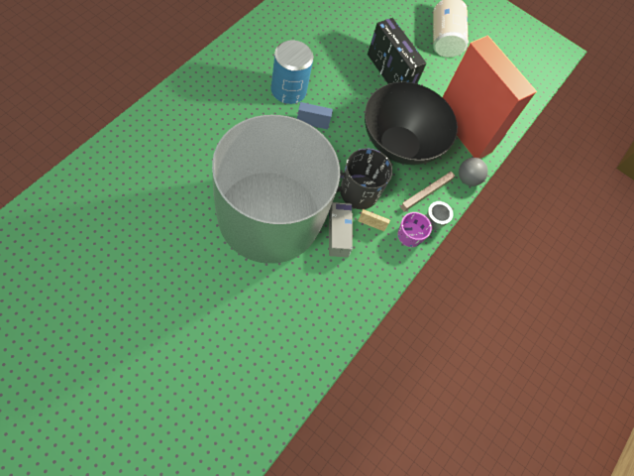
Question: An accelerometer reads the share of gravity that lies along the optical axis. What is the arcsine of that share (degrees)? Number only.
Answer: 63

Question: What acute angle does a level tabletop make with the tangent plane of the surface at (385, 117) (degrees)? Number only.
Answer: 46

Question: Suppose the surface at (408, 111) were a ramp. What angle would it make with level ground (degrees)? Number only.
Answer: 49

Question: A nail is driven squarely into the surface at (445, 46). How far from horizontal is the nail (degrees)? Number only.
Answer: 0

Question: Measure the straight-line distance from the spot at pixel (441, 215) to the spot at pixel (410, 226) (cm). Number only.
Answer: 7

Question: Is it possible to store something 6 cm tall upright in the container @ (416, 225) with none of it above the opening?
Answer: no

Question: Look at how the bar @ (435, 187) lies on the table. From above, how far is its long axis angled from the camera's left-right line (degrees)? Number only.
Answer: 38

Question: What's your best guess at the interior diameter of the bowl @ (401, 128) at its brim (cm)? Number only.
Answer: 18

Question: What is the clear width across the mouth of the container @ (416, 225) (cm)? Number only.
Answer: 5

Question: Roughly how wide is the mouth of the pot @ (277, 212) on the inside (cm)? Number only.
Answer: 20

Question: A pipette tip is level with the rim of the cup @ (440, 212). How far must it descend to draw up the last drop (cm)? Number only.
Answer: 3

